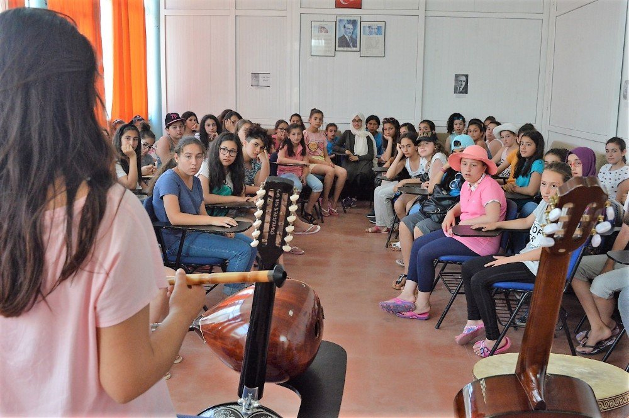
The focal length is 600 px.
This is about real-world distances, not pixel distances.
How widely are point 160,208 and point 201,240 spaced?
0.98 feet

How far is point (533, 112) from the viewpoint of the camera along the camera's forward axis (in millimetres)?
9242

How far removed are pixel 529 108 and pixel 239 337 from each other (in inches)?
343

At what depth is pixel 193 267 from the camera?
378cm

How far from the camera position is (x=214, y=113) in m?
9.70

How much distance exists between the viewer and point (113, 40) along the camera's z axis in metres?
7.77

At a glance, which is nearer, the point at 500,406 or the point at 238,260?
the point at 500,406

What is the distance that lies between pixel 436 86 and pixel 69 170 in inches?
353

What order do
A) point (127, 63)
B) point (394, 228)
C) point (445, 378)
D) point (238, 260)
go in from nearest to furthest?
point (445, 378) → point (238, 260) → point (394, 228) → point (127, 63)

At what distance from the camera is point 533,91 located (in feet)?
30.3

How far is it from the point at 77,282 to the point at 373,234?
5.39 m

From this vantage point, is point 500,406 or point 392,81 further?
point 392,81

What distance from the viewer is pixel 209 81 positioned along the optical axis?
9.59 meters

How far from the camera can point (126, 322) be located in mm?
888

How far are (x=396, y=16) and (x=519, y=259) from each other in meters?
6.83

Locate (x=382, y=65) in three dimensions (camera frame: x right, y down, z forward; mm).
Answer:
(1047, -2226, 9328)

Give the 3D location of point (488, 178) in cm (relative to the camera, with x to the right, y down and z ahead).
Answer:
(109, -19, 377)

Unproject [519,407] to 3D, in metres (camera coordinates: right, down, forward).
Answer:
(0.49, 0.47, 1.43)

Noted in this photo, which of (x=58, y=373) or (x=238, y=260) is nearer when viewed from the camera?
(x=58, y=373)

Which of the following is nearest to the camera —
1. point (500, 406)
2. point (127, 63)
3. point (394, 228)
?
point (500, 406)

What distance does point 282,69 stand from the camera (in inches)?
370

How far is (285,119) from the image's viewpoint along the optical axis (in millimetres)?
9570

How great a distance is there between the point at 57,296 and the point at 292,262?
419 centimetres
